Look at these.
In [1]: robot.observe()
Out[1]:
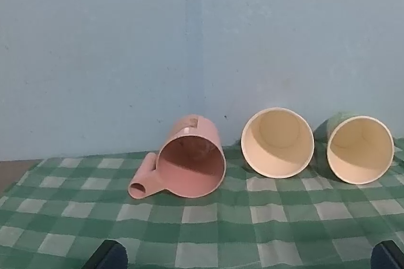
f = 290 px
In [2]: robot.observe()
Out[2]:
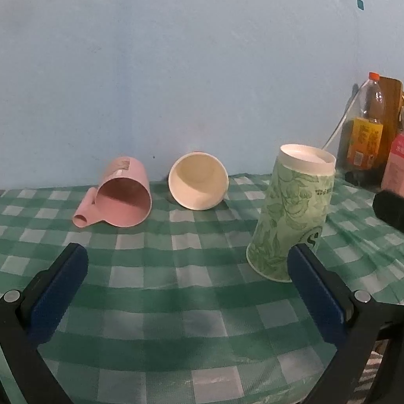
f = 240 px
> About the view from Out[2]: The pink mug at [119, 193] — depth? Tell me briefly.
Roughly 377 millimeters.
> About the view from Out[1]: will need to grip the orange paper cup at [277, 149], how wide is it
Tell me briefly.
I'd say 90 millimeters.
